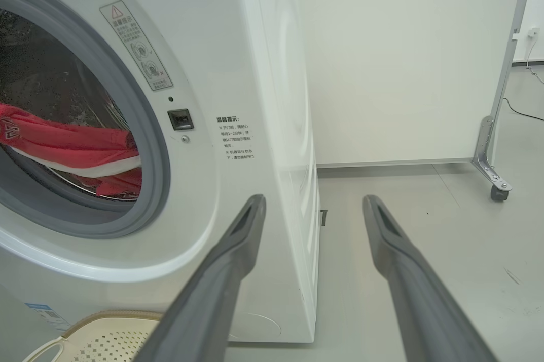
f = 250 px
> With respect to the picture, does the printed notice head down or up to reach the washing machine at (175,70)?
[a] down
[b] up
[b]
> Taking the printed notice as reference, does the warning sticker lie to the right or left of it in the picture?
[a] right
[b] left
[b]
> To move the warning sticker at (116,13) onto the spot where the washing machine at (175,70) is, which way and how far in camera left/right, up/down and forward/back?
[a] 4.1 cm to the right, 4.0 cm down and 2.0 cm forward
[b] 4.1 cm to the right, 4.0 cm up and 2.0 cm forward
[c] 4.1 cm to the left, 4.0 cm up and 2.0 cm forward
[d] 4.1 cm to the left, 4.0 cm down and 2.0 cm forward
[a]
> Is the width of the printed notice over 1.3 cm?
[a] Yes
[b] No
[a]
